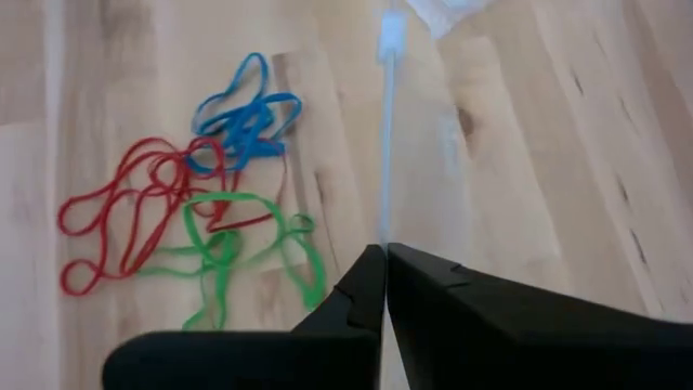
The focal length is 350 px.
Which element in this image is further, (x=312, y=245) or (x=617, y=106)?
(x=617, y=106)

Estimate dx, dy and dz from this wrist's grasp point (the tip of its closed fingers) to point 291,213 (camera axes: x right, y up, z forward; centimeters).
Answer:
(-5.1, 0.7, 14.0)

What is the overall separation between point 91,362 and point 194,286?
0.08 metres

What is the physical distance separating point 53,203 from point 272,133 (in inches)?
6.49

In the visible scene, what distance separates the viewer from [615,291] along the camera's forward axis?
238 mm

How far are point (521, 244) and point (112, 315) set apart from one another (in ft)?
0.93

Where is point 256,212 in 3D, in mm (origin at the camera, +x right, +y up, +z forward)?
(-66, -11, 250)

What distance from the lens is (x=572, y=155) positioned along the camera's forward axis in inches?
10.23

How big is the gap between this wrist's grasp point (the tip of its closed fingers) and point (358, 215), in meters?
0.14

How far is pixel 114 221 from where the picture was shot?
0.25 meters

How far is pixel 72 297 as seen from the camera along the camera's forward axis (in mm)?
236

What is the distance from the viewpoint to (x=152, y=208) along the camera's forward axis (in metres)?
0.25

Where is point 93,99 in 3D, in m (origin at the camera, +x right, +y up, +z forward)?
(-0.197, 0.076, 0.269)

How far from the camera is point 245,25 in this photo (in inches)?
11.17

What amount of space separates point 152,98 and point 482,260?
0.27 metres

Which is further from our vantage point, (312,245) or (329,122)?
(329,122)

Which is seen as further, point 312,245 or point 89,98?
point 89,98

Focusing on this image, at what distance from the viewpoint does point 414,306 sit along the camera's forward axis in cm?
6.8

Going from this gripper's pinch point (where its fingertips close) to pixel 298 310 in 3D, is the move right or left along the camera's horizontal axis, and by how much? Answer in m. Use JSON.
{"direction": "left", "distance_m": 0.044}

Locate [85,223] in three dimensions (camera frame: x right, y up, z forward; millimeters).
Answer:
(-188, -19, 247)

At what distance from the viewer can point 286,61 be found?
277 millimetres

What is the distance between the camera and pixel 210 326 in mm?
232

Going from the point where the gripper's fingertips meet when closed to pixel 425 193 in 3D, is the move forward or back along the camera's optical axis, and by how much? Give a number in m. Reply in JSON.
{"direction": "forward", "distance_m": 0.144}

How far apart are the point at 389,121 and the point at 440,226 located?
0.285 feet

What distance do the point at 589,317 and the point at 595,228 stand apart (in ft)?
0.80
